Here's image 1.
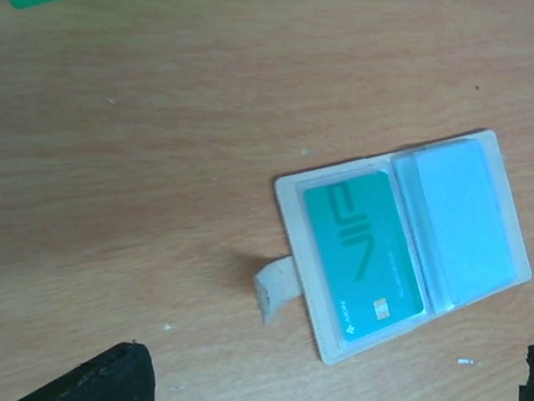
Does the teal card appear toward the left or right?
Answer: right
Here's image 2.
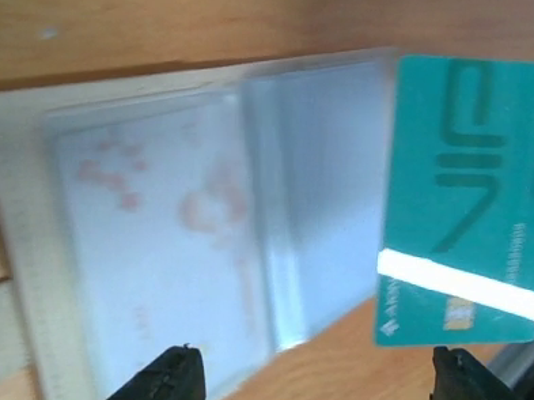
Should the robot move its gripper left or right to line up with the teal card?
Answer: right
